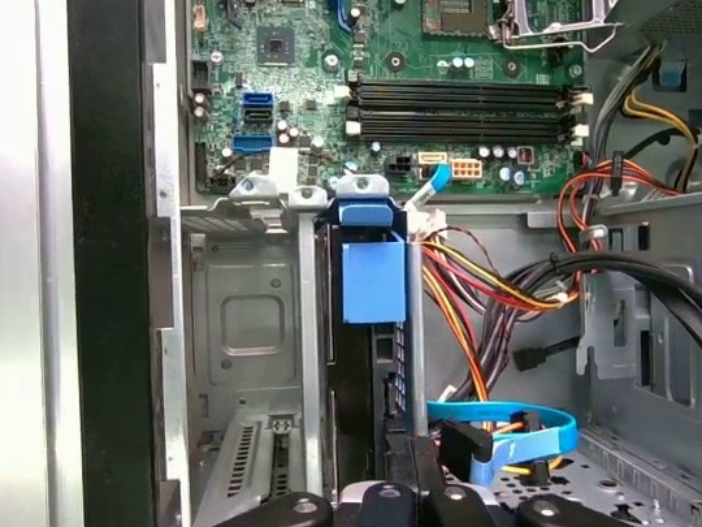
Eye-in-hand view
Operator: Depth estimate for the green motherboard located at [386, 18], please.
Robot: 308 millimeters
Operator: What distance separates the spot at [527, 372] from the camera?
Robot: 337 millimeters
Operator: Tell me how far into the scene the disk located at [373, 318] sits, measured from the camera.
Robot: 168 millimeters
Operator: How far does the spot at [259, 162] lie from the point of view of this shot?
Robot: 297 millimeters
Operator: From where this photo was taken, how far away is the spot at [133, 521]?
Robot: 144 millimeters
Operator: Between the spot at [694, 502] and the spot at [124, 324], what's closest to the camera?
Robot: the spot at [124, 324]
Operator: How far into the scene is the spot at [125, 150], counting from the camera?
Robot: 143 millimeters
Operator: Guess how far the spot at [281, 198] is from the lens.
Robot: 164 millimeters
